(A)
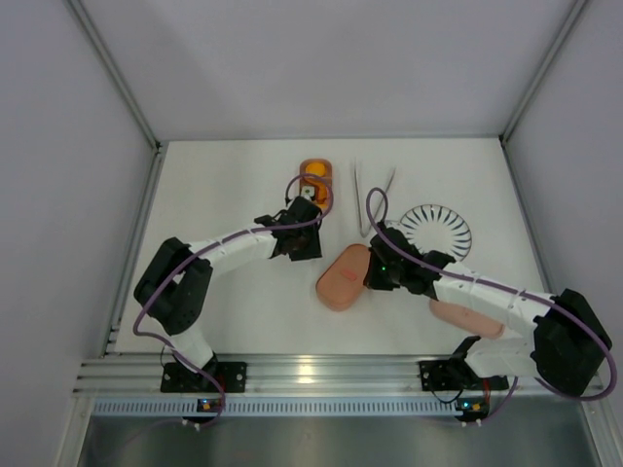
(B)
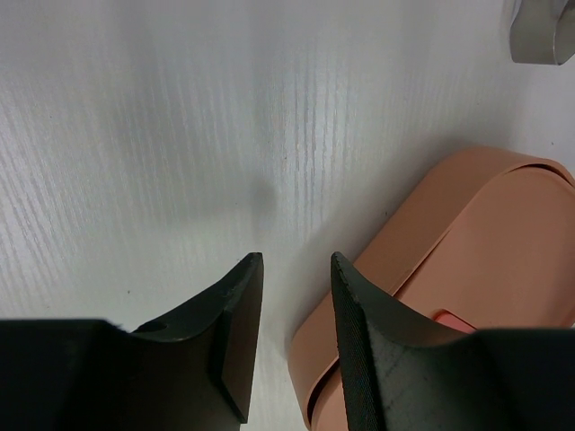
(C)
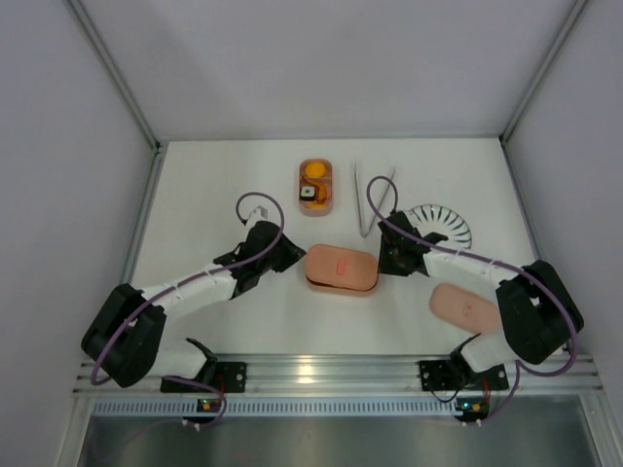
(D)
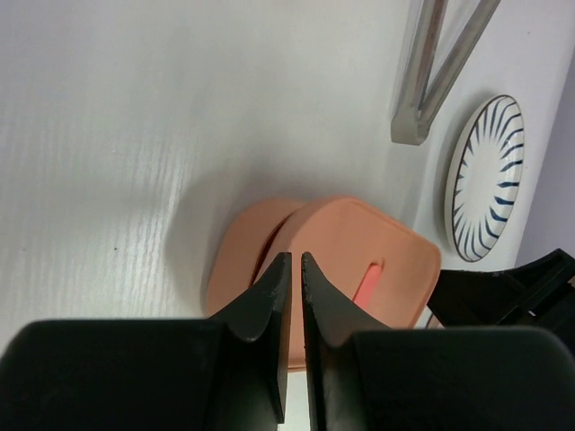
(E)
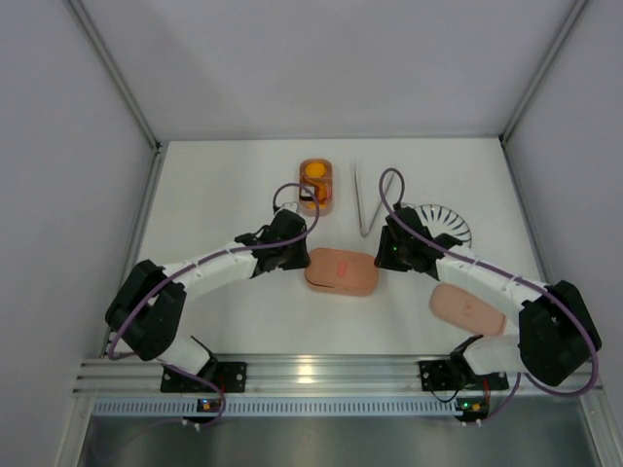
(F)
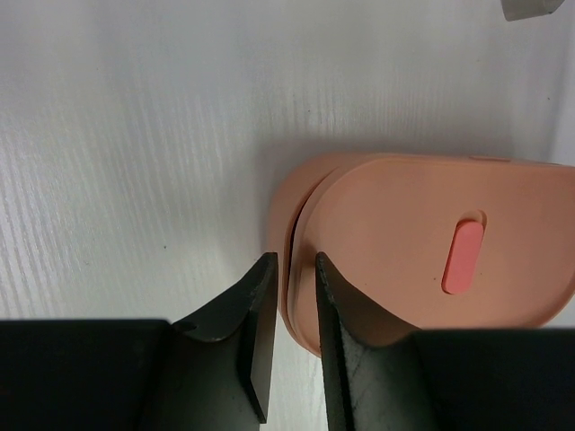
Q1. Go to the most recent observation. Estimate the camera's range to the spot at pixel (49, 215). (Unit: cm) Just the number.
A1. 16

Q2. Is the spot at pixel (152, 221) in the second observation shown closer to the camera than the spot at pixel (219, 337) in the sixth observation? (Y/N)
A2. N

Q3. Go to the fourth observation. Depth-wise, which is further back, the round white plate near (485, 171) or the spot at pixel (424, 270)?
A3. round white plate near (485, 171)

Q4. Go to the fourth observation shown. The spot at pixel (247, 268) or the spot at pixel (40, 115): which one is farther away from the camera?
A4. spot at pixel (247, 268)

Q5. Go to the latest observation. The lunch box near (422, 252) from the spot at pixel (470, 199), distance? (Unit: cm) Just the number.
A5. 3

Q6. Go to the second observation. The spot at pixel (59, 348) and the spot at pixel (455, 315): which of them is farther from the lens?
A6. spot at pixel (455, 315)

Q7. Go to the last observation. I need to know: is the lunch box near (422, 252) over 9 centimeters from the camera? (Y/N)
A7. Y

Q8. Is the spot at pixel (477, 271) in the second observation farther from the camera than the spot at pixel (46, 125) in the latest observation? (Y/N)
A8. Y

